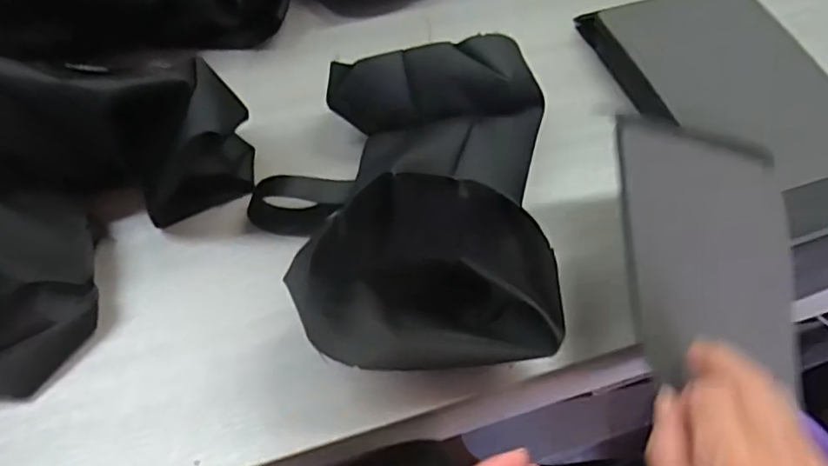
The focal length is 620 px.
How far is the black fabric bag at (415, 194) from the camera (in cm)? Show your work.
Edges: (409, 47), (409, 371)
Real span ≈ 21.8 cm
Apparent span = 371 - 47 = 324 px
Distance = focal length × real span / apparent span = 620 × 21.8 / 324 = 41.7 cm
